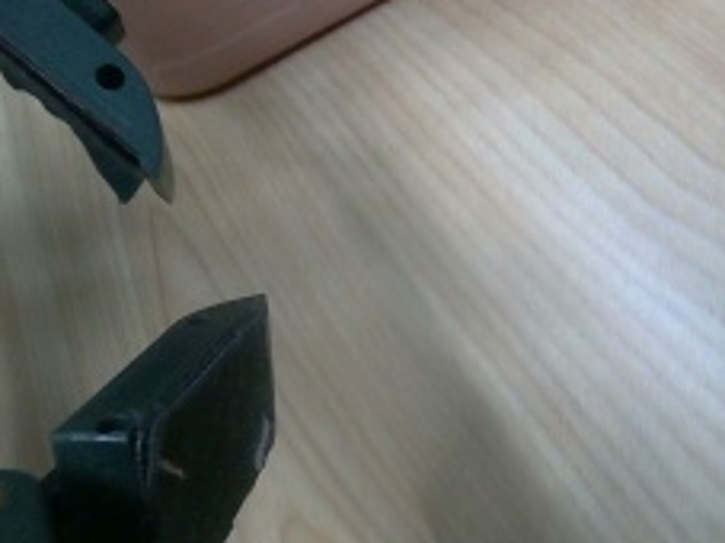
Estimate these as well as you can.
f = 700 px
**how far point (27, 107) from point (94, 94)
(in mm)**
I get 202 millimetres.

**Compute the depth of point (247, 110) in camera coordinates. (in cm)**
Roughly 23.0 centimetres from the viewpoint.

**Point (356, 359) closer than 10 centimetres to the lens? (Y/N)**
N.

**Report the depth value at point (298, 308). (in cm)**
Close to 17.8 centimetres.

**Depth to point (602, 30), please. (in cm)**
Roughly 20.0 centimetres from the viewpoint.

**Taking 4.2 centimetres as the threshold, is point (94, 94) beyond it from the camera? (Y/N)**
Y.

